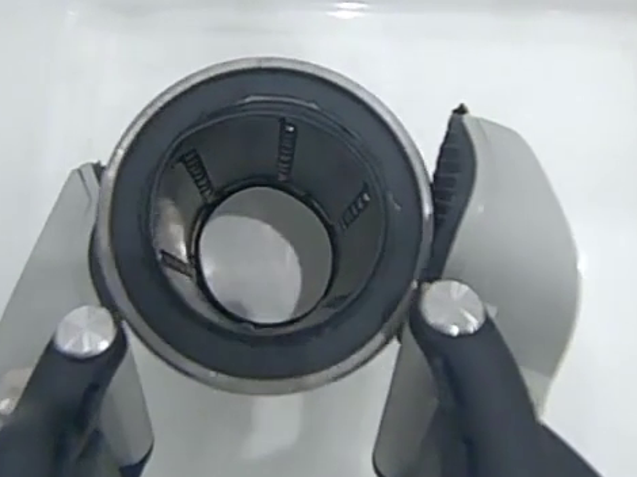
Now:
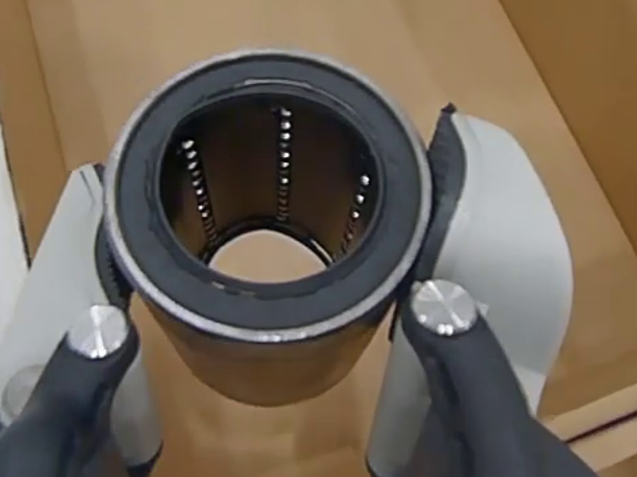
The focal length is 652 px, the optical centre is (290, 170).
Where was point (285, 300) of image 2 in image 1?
moved
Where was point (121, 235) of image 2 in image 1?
moved
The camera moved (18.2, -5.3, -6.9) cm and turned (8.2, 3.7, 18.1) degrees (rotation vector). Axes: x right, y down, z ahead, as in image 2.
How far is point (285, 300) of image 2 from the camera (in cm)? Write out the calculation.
Match in image 1: it moved, so can't triangulate
Depth by eye ~ 9.8 cm
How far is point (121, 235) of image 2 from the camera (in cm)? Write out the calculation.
Match in image 1: it moved, so can't triangulate
Depth by eye ~ 10.1 cm
